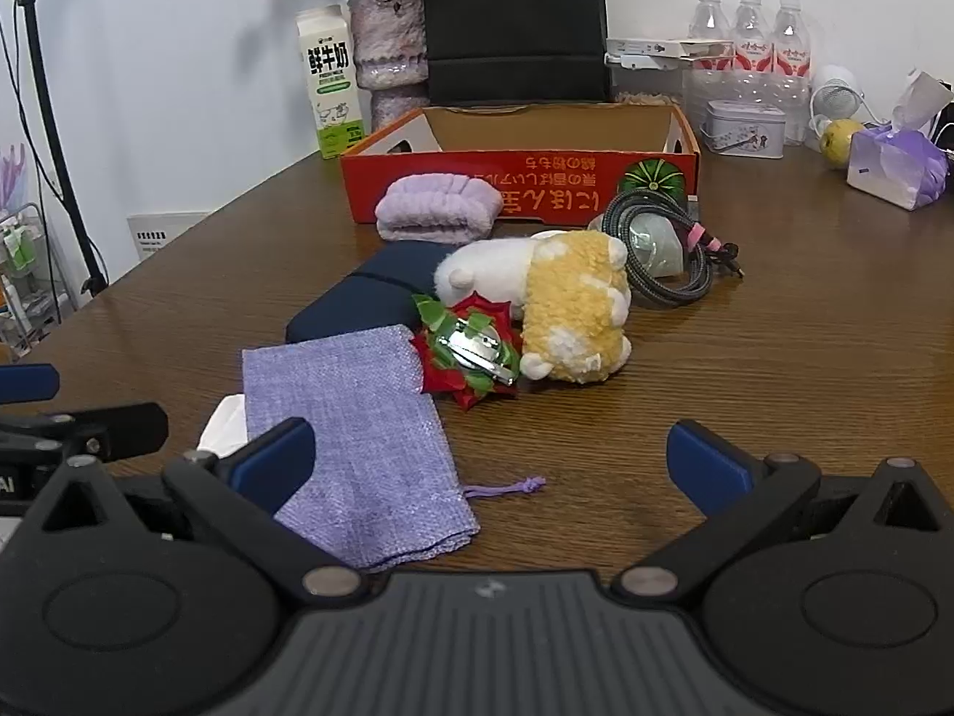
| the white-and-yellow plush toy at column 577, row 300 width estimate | 56 millimetres |
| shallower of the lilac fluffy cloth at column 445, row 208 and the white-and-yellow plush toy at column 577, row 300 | the white-and-yellow plush toy |
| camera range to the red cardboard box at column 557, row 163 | 445 millimetres |
